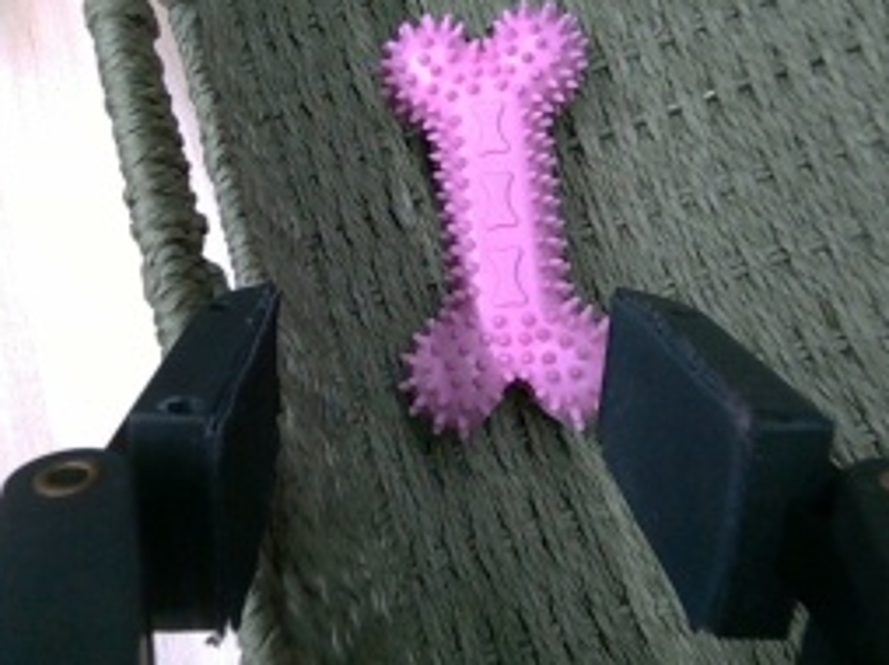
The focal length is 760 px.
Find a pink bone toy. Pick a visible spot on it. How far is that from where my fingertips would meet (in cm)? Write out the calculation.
Where the fingertips would meet: pixel (426, 331), depth ~ 11.2 cm
Pink bone toy: pixel (495, 218), depth ~ 19.8 cm
Ahead = object depth - fingertip depth = 19.8 - 11.2 = 8.6 cm
Right of the fingertips ~ 2.5 cm
Down from the fingertips ~ -2.4 cm
Total distance = sqrt(ahead**2 + right**2 + down**2) = sqrt(8.6**2 + 2.5**2 + (-2.4)**2) = 9.3 cm
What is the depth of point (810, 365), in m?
0.202
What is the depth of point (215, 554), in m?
0.073
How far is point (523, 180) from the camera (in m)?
0.200
